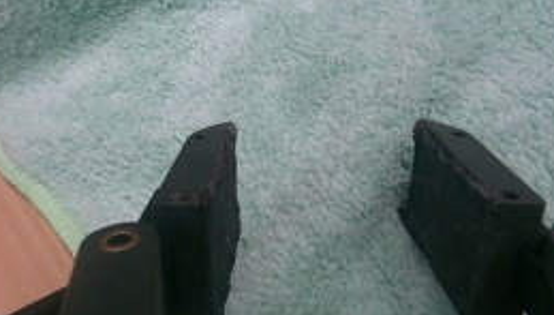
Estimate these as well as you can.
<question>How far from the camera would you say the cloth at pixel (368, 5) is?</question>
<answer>Maybe 142 mm.</answer>
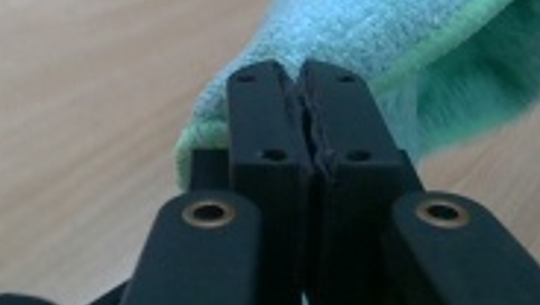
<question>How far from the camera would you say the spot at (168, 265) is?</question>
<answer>Maybe 66 mm.</answer>
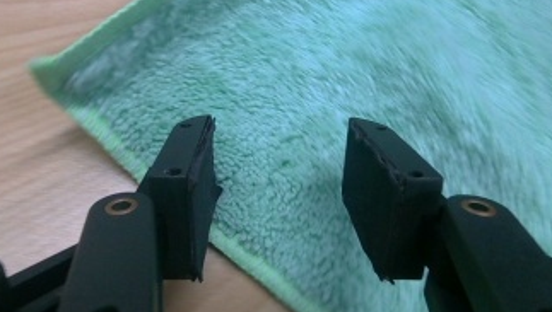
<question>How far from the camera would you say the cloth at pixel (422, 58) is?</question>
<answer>Maybe 150 mm.</answer>
